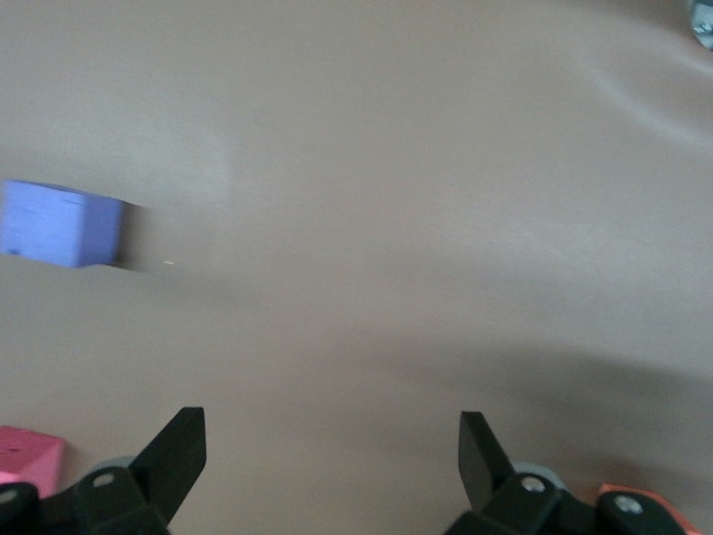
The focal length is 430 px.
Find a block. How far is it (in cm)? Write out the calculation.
Pixel: (58, 225)
Opposite edges: (54, 264), (64, 188)
Apparent size = √((64 − 54)² + (264 − 188)²) = 77 px
Actual size ≈ 6.0 cm
Distance = focal length × actual size ÷ apparent size = 430 × 6.0 ÷ 77 = 33.5 cm
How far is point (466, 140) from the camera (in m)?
0.395
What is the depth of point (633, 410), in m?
0.430
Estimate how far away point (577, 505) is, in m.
0.106
